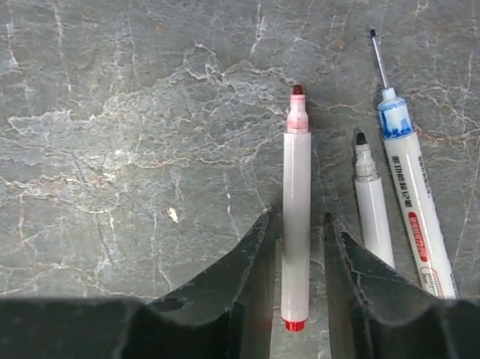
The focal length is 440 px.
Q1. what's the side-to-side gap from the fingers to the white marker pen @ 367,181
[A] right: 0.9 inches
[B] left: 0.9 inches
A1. [A]

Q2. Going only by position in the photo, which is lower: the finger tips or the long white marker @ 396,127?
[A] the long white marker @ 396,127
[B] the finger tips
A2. [B]

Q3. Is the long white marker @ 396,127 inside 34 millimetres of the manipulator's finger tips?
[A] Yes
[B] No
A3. [B]

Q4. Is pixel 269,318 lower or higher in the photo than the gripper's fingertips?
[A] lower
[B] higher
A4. [A]

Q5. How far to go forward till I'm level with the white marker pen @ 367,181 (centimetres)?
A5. 0.9 centimetres

